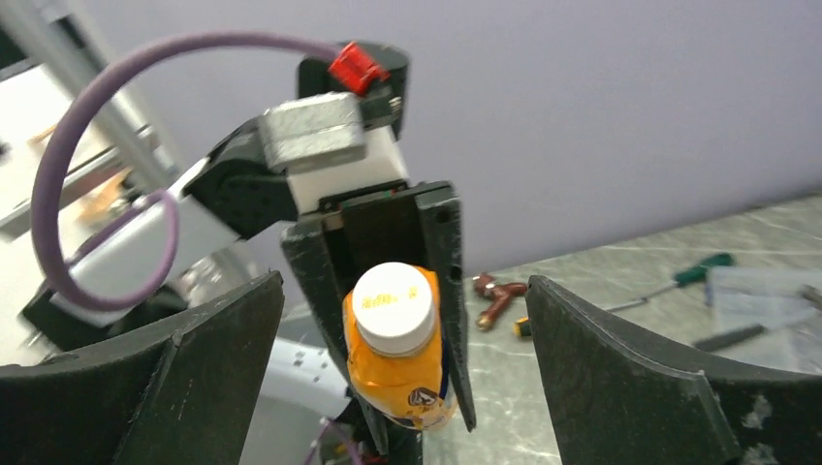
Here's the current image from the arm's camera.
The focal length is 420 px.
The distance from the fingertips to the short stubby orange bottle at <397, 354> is 3 centimetres.
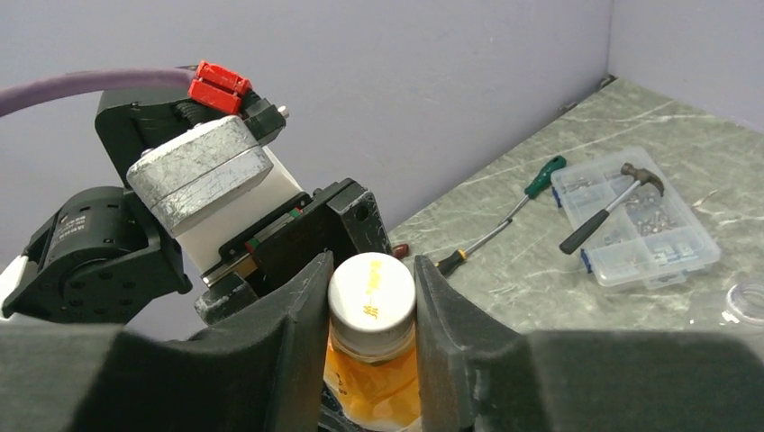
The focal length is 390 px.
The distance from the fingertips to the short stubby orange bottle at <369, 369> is 4 centimetres.
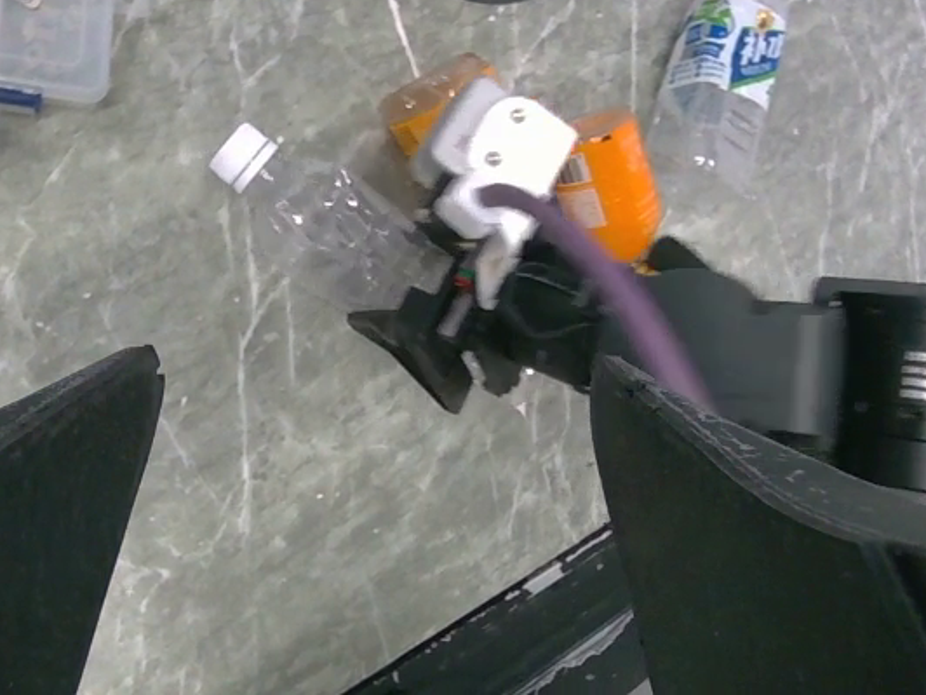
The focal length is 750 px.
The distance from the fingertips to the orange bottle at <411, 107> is 30 centimetres.
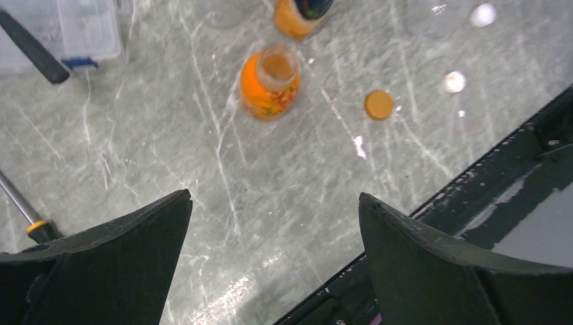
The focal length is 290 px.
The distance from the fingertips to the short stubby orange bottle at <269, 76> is 15 centimetres.
